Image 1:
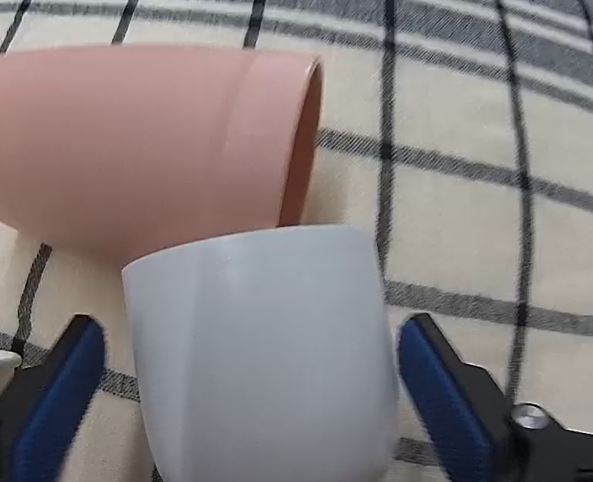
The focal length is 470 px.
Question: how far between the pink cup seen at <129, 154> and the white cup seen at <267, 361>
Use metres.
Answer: 0.056 m

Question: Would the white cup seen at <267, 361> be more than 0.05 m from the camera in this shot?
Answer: yes

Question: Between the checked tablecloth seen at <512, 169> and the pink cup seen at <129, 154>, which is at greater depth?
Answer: the checked tablecloth

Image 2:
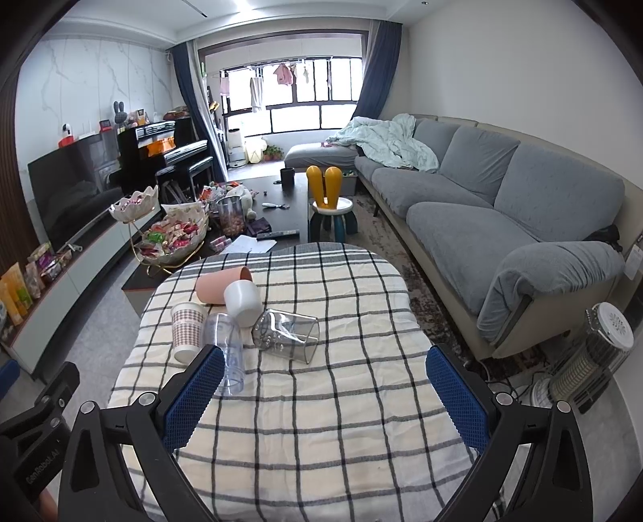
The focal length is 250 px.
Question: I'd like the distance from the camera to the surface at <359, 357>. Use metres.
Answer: 0.368 m

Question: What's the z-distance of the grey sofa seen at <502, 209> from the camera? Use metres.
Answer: 1.075 m

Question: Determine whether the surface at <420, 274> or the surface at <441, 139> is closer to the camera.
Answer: the surface at <420, 274>

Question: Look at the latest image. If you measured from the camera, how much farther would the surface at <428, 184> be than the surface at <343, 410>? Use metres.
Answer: 1.028 m

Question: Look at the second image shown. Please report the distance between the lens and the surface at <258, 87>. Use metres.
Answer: 3.161 m

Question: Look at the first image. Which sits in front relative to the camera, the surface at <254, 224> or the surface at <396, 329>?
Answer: the surface at <254, 224>

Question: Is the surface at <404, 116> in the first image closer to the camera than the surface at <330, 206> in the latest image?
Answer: yes

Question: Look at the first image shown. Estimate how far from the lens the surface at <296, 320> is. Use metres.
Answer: 0.093 m

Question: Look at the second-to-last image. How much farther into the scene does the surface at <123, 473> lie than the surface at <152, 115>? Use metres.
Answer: 0.031 m

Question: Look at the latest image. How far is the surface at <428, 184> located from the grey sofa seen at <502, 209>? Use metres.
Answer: 0.477 m

